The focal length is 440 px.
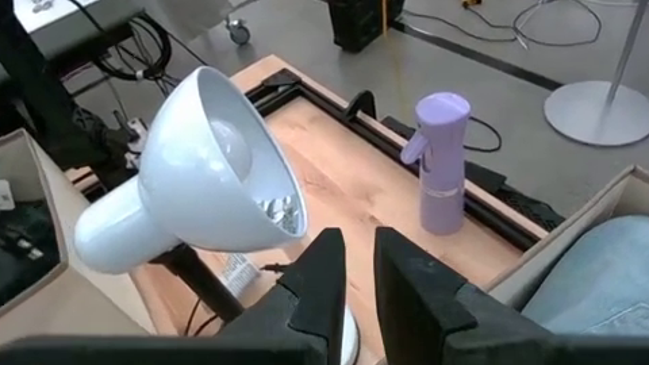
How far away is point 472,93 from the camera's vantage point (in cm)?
214.0

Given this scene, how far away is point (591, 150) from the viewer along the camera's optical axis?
1.789m

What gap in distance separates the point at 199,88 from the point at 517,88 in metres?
2.128

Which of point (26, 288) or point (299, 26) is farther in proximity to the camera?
point (299, 26)

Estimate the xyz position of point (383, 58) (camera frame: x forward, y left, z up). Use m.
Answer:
(2.446, -0.328, 0.693)

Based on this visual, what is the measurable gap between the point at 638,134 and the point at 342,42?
58.31 inches

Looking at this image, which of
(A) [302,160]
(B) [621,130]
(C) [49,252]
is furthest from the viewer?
(B) [621,130]

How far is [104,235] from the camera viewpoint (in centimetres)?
28.4

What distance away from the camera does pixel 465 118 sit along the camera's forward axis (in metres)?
0.464

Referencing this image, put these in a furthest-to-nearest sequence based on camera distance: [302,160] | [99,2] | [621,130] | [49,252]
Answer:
[621,130] → [99,2] → [302,160] → [49,252]

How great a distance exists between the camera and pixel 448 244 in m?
0.590

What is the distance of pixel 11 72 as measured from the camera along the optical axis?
1.812 feet

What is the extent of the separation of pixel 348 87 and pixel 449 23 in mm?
794

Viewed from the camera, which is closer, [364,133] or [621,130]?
[364,133]

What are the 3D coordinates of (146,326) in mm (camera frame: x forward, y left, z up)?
(540, 221, -179)

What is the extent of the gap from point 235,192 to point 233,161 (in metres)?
0.043

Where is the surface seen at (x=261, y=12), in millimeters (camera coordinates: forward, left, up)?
(3005, 439, 1183)

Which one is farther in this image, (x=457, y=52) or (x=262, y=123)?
(x=457, y=52)

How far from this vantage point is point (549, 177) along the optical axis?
68.38 inches

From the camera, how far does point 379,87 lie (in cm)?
228.5

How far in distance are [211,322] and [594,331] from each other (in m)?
0.433

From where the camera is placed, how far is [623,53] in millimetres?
1704

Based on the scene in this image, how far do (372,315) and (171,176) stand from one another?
14.54 inches
